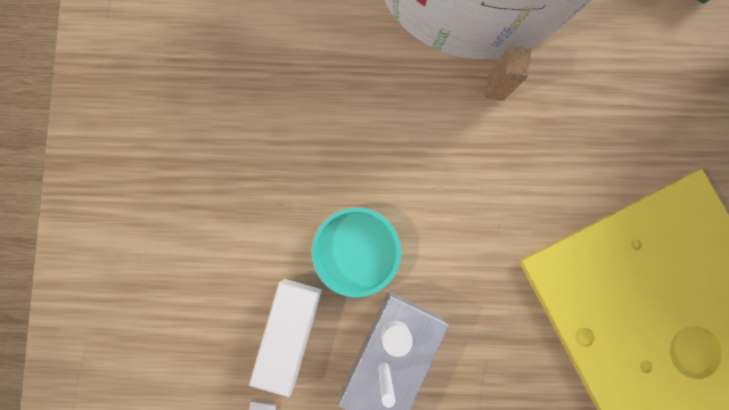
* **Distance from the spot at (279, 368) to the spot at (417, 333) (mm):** 107
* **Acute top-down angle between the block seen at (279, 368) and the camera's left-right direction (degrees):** 75
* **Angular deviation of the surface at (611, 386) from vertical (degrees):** 90
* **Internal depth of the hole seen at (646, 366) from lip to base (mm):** 4
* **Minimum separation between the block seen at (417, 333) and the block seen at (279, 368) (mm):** 37
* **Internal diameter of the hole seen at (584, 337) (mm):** 15
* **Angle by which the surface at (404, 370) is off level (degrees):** 0
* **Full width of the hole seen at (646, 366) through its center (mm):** 10
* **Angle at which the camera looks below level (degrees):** 85
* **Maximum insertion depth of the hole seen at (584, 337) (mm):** 4
